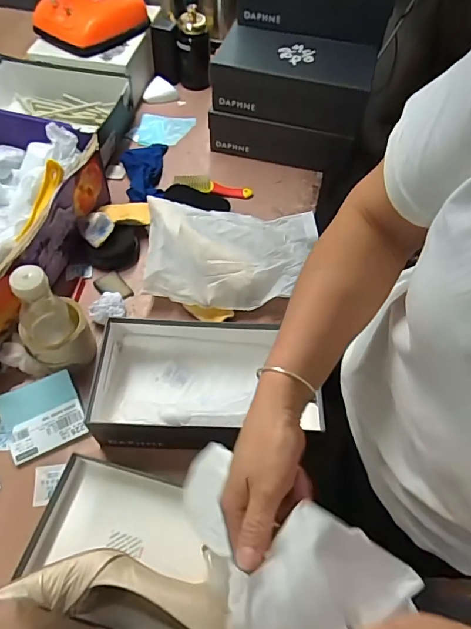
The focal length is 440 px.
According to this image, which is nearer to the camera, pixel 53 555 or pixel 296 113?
pixel 53 555

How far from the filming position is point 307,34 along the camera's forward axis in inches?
34.30

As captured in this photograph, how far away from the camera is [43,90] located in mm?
989

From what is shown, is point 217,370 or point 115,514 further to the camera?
point 217,370

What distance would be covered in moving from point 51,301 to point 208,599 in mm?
413

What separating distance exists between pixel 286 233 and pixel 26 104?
0.703m

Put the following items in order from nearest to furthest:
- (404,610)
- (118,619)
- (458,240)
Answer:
(458,240) → (404,610) → (118,619)

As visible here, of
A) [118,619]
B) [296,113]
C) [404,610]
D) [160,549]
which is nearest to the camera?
[404,610]

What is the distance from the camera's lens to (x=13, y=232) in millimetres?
683

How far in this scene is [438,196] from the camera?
0.298 metres

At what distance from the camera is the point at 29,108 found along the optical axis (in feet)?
3.302

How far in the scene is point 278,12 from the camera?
34.03 inches

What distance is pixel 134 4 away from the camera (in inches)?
39.38

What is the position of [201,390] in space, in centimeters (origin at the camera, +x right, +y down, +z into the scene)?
(-4.8, 10.8, 63.1)

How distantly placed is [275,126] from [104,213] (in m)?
0.384

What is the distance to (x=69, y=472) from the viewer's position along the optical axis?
55.8 centimetres

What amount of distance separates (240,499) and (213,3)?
127.7cm

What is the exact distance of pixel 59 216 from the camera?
27.39 inches

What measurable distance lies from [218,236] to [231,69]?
0.330 m

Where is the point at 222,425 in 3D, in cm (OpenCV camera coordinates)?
(-1.6, 13.4, 53.6)

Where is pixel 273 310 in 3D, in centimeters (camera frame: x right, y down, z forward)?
(6.3, -0.7, 72.0)

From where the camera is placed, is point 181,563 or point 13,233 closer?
point 181,563

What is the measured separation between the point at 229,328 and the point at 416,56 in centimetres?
97.2
